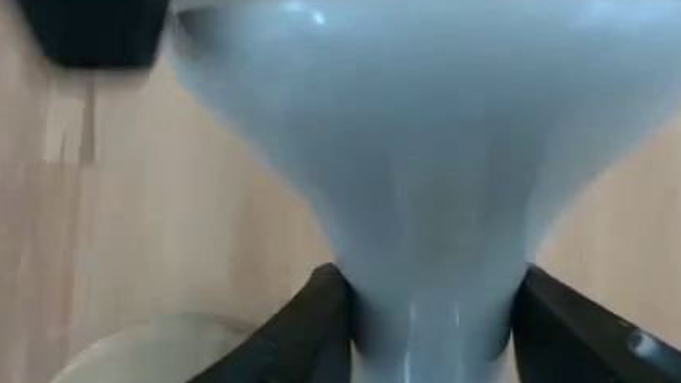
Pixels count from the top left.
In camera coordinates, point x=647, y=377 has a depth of 2 in.
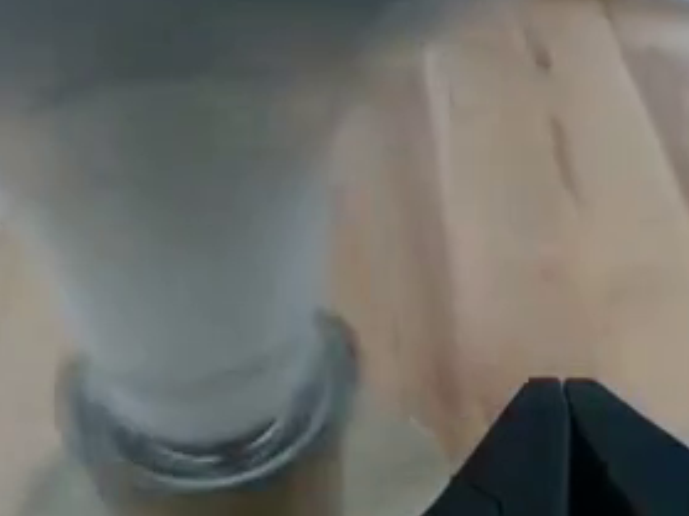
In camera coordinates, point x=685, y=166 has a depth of 11 in.
